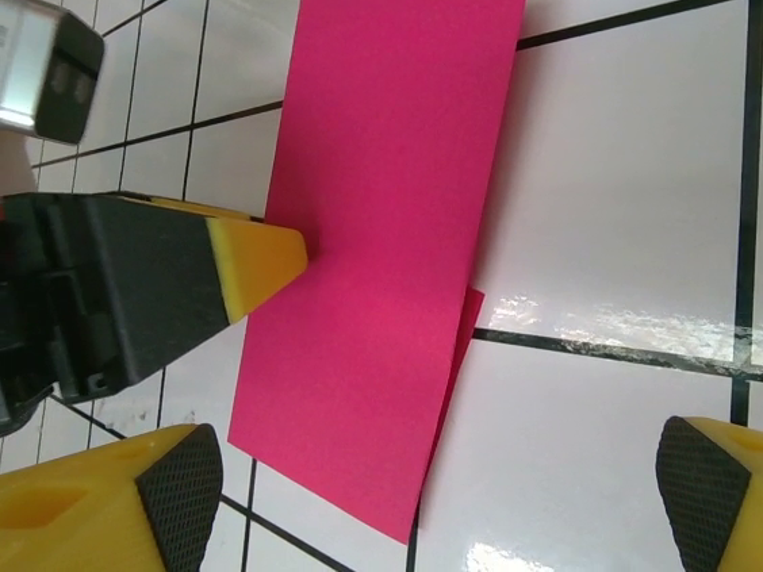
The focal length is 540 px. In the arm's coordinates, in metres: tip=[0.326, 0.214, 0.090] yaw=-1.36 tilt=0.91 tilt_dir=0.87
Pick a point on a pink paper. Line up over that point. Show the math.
Pink paper: at (402, 70)
Going straight down, the gripper lands at: (608, 414)
Gap right in the picture ≈ -0.055 m
Gap up in the picture ≈ 0.119 m
Picture right, in the arm's axes = (cos(yaw), sin(yaw)) = (cos(-1.36), sin(-1.36)) = (0.209, -0.978)
Picture up, in the arm's axes = (-sin(yaw), cos(yaw)) = (0.978, 0.209)
Move = gap right × picture right + gap up × picture up = -0.055 × (0.209, -0.978) + 0.119 × (0.978, 0.209) = (0.105, 0.079) m
Target = tip + move = (0.326, 0.214) + (0.105, 0.079) = (0.431, 0.293) m
Length of the move = √(0.105² + 0.079²) = 0.131 m
Lined up already (within 0.02 m)? 0.131 ≥ 0.02, so no
